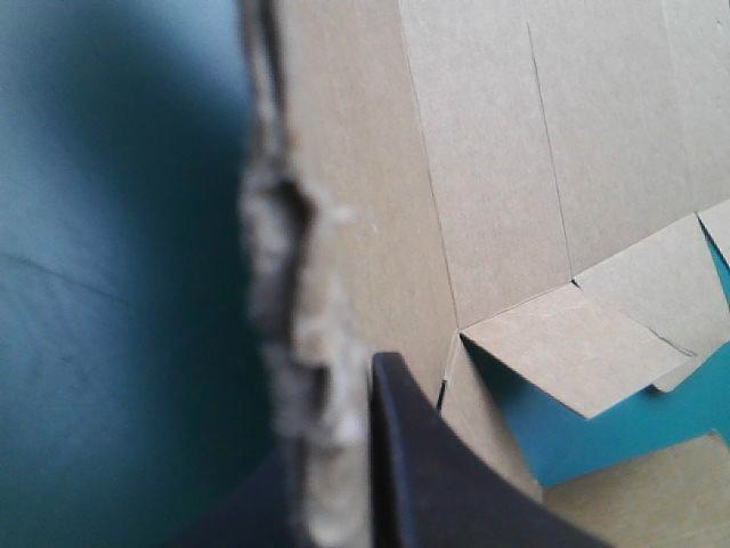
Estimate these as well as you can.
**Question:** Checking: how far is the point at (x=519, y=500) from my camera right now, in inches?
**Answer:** 2.6 inches.

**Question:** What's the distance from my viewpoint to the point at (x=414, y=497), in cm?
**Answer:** 6.7 centimeters.

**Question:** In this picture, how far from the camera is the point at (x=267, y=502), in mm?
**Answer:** 67 millimeters.

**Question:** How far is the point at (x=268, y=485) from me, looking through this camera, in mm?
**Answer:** 72 millimeters.

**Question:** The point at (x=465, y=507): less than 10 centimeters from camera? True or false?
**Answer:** True.

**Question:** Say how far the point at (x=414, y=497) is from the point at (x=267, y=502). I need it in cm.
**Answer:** 1.7 centimeters.

